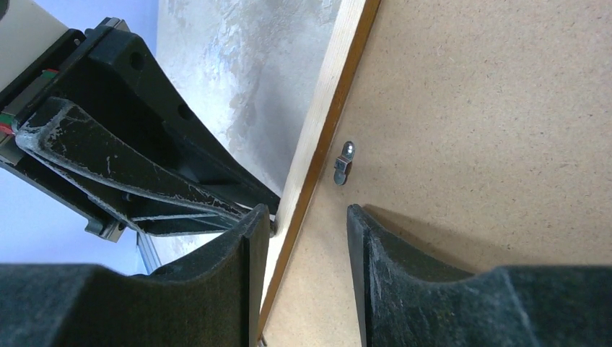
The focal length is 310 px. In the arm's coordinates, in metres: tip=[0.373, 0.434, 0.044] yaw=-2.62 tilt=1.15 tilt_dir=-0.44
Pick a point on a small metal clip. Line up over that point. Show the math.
Small metal clip: at (343, 165)
Spot straight below the gripper: (339, 207)
Gap right in the picture ≈ 0.005 m
Gap up in the picture ≈ 0.020 m
Picture right, in the arm's axes = (cos(yaw), sin(yaw)) = (cos(-2.62), sin(-2.62)) = (-0.867, -0.498)
Picture up, in the arm's axes = (-sin(yaw), cos(yaw)) = (0.498, -0.867)
Move = gap right × picture right + gap up × picture up = 0.005 × (-0.867, -0.498) + 0.020 × (0.498, -0.867) = (0.006, -0.020) m
Goal = tip + move = (0.373, 0.434) + (0.006, -0.020) = (0.379, 0.414) m
Distance to move = √(0.006² + (-0.020)²) = 0.021 m
Lined up to begin with (within 0.02 m)? 0.021 ≥ 0.02, so no
